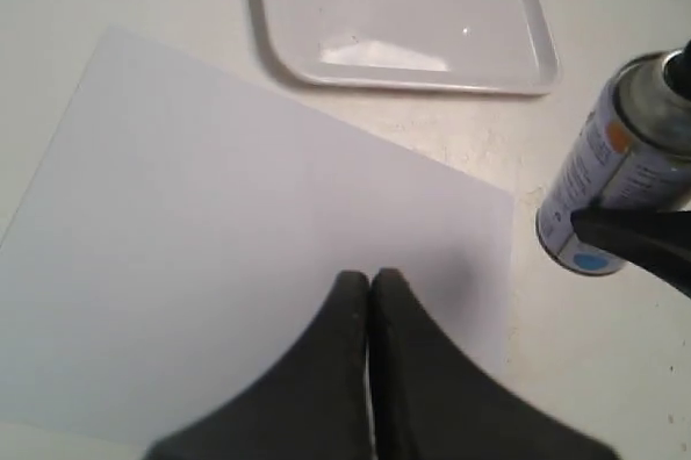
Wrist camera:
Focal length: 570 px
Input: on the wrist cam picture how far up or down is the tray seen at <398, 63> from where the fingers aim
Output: Up by 0.005 meters
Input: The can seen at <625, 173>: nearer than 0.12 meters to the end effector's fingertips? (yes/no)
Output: No
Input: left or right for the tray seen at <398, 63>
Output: Right
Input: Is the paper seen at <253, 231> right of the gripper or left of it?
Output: Left
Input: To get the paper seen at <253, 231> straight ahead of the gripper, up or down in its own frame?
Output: Down
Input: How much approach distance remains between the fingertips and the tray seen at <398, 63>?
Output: 0.331 meters
